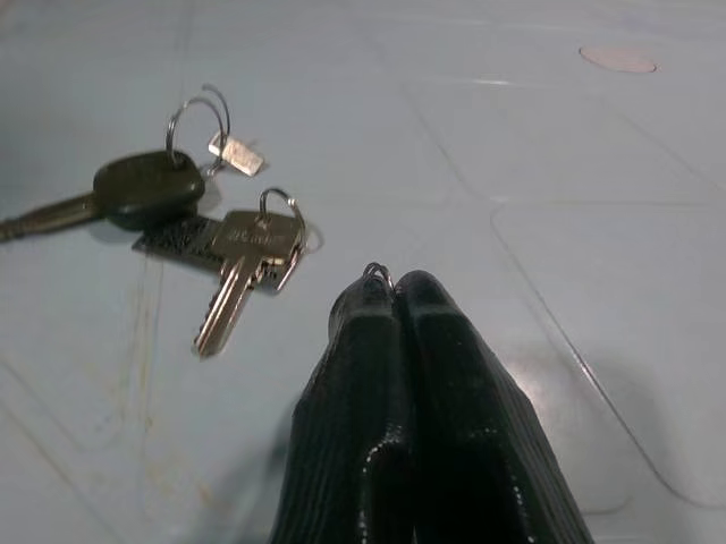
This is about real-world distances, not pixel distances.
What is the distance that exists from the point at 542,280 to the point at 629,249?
42 mm

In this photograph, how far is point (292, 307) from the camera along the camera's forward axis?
123 mm

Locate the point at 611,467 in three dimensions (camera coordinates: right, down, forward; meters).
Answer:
(0.059, 0.047, 0.104)

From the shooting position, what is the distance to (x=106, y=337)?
11.3 cm

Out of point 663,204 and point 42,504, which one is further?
point 663,204

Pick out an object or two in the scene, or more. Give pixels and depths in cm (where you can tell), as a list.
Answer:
- small metal tag [234, 153]: 17.3 cm
- larger ring [195, 119]
- brass-coloured key [241, 272]: 12.7 cm
- small wire ring [374, 270]

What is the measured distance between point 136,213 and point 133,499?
7.8 centimetres

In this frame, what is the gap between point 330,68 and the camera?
9.42 inches

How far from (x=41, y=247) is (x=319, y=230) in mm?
81

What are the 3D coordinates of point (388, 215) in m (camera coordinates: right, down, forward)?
(0.010, -0.016, 0.158)

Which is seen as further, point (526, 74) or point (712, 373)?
point (526, 74)

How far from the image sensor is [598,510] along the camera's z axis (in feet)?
0.32

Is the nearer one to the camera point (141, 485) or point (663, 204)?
point (141, 485)

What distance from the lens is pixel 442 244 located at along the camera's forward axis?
15.2 centimetres

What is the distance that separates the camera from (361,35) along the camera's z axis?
28.1 cm

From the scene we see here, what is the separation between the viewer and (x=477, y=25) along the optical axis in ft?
1.07

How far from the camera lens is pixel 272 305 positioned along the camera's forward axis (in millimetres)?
124

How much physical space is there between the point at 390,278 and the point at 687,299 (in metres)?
0.10
